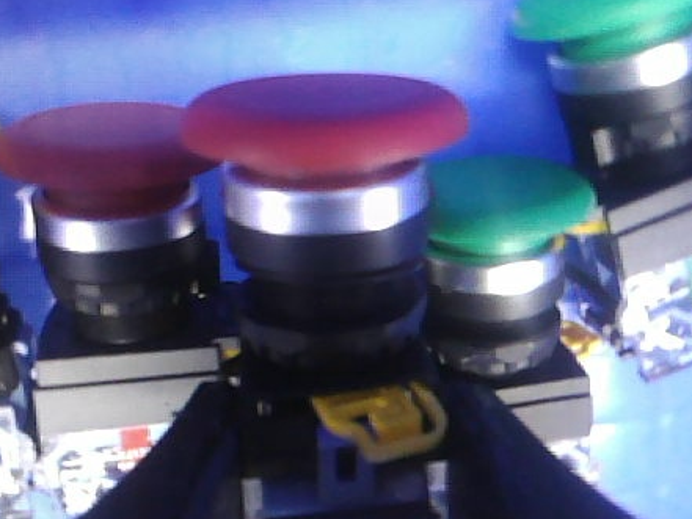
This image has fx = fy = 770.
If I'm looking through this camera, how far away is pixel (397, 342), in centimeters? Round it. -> 11 cm
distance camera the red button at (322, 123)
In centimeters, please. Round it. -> 9 cm
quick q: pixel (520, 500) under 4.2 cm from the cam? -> nope
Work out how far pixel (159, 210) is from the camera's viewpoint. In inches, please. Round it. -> 5 in
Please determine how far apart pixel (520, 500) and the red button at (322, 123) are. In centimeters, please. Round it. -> 5 cm
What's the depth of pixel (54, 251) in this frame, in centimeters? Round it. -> 12 cm
